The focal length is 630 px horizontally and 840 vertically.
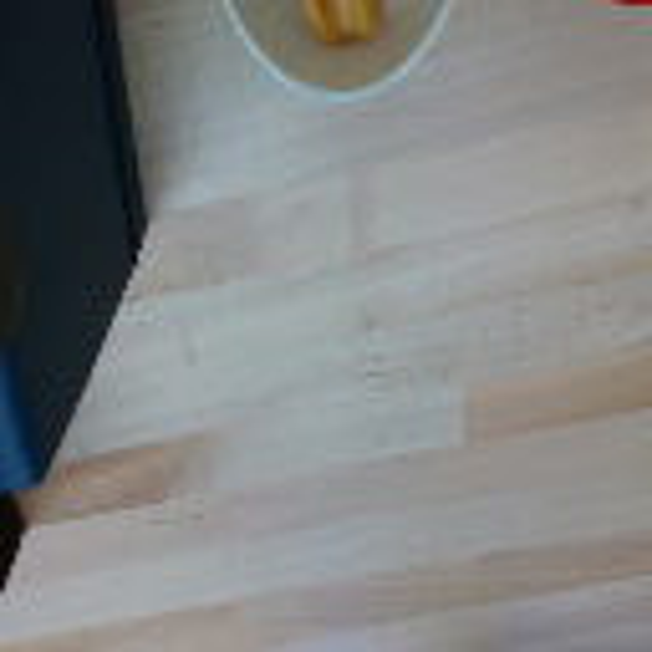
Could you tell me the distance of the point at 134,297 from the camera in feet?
1.19

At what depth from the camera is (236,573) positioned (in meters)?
0.44

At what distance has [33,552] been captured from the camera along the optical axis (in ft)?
1.43

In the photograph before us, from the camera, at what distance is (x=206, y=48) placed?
0.31 meters

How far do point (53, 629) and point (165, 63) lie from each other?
32.5 centimetres

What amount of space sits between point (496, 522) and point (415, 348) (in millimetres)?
119

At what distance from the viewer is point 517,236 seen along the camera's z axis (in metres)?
0.35

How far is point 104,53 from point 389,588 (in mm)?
318

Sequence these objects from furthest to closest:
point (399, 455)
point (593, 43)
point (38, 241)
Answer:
point (399, 455), point (593, 43), point (38, 241)

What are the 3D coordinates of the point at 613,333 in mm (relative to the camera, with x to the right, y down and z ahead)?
(168, 4, 373)

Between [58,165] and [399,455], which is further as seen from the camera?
[399,455]

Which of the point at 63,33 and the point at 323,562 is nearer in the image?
the point at 63,33

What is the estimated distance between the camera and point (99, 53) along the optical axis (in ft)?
0.94

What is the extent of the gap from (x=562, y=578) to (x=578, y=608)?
0.03 m

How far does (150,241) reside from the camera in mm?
350

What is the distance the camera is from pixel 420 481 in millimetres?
414

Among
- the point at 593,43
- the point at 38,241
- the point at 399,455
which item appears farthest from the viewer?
the point at 399,455

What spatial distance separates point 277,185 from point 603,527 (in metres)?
0.28

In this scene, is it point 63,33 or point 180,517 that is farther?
point 180,517

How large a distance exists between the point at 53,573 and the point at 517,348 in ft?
1.09

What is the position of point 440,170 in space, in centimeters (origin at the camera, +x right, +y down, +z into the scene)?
(6.1, -6.1, 33.5)

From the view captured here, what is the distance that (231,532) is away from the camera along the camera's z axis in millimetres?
430

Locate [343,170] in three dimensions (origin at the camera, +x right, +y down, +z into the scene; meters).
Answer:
(0.009, -0.061, 0.335)
